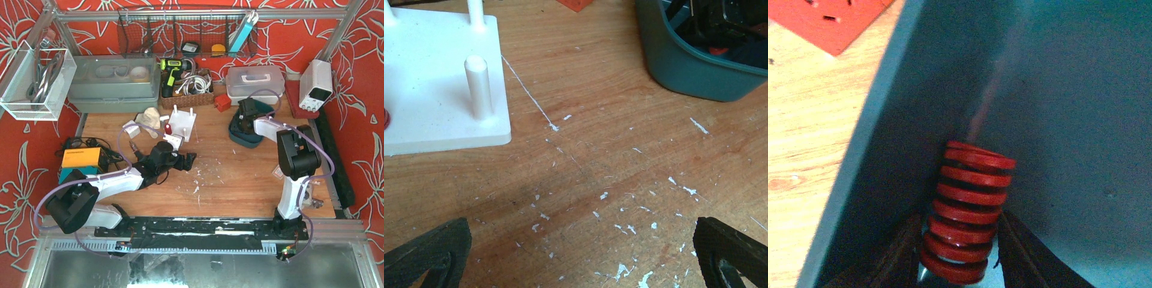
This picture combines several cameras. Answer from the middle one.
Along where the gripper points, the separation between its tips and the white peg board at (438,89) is 125 millimetres.
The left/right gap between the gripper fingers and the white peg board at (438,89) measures 122 millimetres to the left.
